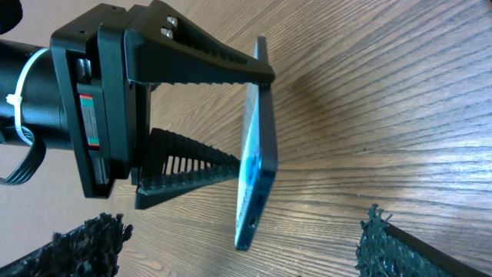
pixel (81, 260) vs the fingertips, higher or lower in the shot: Lower.
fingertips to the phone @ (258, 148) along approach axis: 1 inch.
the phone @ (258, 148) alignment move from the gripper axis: Move the gripper 6 mm to the right and 23 mm up.
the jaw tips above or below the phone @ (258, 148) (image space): Below.
